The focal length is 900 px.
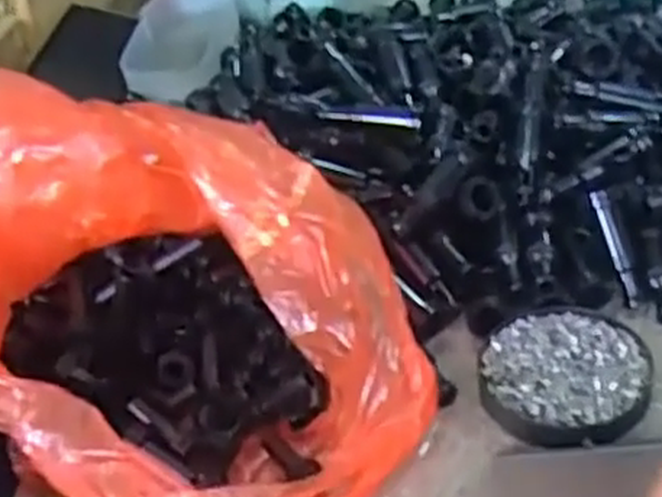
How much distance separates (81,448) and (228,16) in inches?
16.72

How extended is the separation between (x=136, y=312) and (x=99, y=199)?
7.3 cm

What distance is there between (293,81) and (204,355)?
0.710ft

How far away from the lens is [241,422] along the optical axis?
0.45 metres

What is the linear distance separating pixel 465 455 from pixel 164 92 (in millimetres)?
352

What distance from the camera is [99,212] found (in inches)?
17.63

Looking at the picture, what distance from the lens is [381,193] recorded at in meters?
0.54

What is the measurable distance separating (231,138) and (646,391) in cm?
23.8

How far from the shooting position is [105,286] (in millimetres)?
496

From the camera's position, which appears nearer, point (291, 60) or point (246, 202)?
point (246, 202)

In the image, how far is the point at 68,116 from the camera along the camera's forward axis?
1.384 feet

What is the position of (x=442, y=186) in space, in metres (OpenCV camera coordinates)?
(0.062, -0.035, 0.501)

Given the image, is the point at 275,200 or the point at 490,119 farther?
the point at 490,119

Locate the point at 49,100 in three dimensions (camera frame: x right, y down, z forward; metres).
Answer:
(-0.129, -0.068, 0.438)

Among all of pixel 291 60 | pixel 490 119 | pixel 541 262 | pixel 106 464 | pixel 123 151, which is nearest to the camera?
pixel 106 464

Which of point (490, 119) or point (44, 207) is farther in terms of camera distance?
point (490, 119)

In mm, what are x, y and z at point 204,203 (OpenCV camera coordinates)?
(-61, -22, 455)

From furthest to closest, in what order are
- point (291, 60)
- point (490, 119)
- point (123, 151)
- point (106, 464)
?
point (291, 60), point (490, 119), point (123, 151), point (106, 464)

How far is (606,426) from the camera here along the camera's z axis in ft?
1.35

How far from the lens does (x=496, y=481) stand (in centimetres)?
38.9

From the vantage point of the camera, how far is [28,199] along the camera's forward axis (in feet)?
1.43

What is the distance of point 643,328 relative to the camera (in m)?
0.47

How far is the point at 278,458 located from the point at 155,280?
0.13 meters
